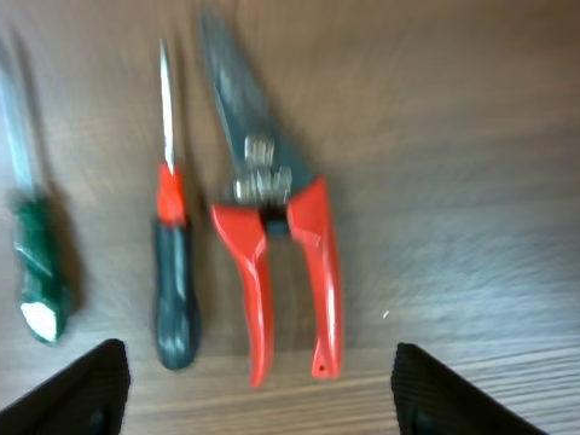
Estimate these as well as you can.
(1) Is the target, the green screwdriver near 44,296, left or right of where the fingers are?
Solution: Left
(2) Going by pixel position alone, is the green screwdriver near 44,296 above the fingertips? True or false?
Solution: True
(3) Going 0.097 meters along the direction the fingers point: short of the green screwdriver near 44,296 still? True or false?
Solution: False
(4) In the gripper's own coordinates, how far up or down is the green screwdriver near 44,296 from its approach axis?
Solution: Down by 0.034 meters
